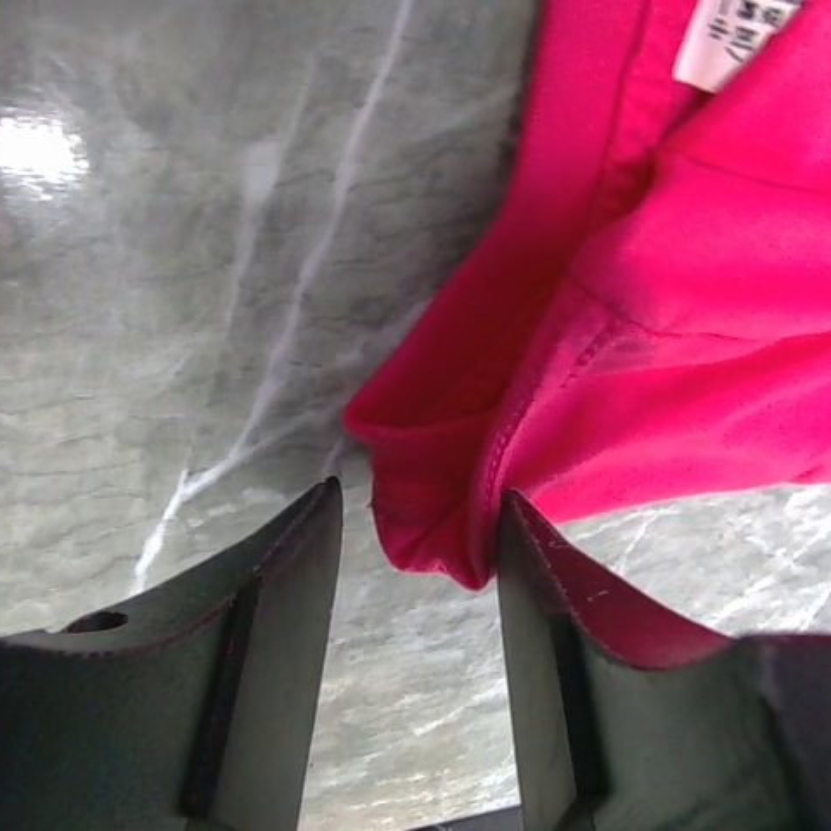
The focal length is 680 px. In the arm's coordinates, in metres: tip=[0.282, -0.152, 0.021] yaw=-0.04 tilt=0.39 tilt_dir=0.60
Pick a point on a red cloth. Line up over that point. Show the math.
Red cloth: pixel (733, 289)
Where the gripper would land: (417, 500)
Error right in the image: about 0.061 m
Error up in the image: about 0.045 m
Image right, in the arm's axes = (cos(yaw), sin(yaw)) = (cos(-0.04), sin(-0.04)) = (0.999, -0.040)
Image up, in the arm's axes = (-sin(yaw), cos(yaw)) = (0.040, 0.999)
Move = error right * image right + error up * image up = 0.061 * (0.999, -0.040) + 0.045 * (0.040, 0.999) = (0.063, 0.043) m
New position = tip + move = (0.282, -0.152) + (0.063, 0.043) = (0.345, -0.109) m
Length of the move = sqrt(0.063^2 + 0.043^2) = 0.076 m
Lined up already (within 0.02 m)? 0.076 >= 0.02, so no
